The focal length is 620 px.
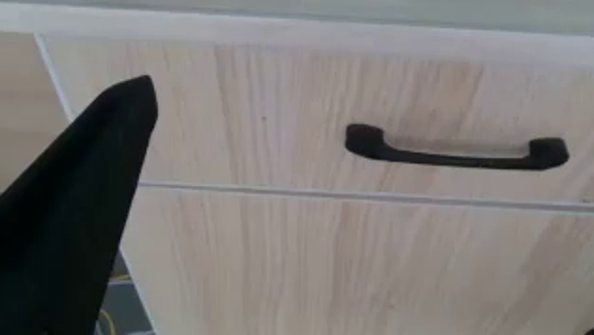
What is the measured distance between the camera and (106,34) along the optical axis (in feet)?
0.985

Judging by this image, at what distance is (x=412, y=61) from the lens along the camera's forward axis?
305 mm

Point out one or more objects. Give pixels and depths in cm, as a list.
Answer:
- black drawer handle [457,153]: 36.3 cm

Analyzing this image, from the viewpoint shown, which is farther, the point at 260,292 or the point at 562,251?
the point at 260,292

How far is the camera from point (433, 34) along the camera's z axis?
11.42 inches

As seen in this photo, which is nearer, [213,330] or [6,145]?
[213,330]

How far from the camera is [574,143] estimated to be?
0.351m

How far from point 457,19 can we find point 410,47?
1.04 inches

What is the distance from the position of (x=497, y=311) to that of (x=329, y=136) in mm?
279

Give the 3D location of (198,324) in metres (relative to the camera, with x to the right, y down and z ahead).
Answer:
(-0.088, 0.143, 0.591)

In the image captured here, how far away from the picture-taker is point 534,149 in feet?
1.147

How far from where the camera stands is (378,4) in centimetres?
29.7

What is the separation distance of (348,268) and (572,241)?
168mm

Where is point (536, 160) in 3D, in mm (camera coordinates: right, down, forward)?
(139, -3, 348)

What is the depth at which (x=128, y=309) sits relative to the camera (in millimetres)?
1180

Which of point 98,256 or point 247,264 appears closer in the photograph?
point 98,256

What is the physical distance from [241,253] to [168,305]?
123mm

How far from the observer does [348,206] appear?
1.365 feet
